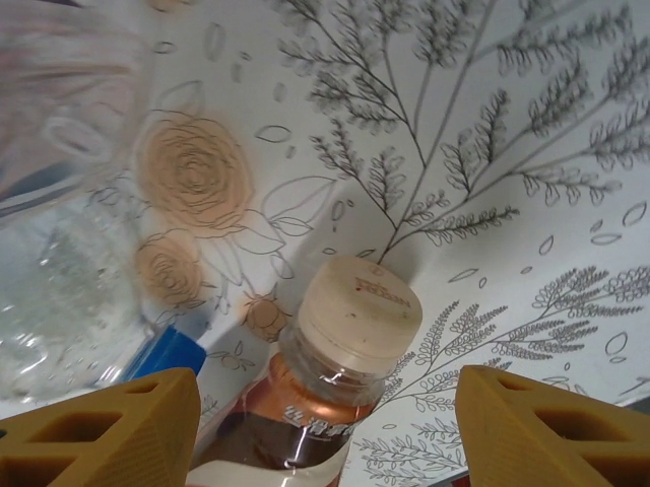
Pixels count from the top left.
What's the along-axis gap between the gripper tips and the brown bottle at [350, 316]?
0.5 inches
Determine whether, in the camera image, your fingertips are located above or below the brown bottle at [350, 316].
below
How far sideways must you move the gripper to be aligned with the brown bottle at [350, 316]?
0.2 inches right
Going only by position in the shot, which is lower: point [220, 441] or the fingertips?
point [220, 441]
